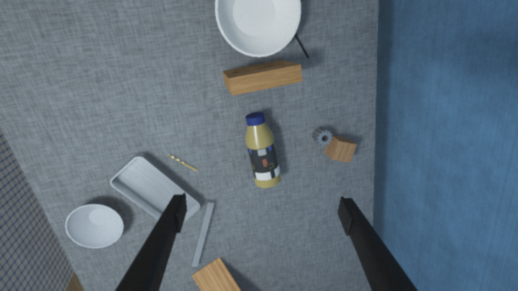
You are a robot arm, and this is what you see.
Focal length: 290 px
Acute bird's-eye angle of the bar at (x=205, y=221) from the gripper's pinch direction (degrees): 76
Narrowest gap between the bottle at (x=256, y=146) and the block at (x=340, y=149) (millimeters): 95
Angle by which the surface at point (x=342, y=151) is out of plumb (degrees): 90
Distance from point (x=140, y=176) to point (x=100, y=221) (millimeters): 107
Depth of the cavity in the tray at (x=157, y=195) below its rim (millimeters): 19
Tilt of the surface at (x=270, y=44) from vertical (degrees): 35
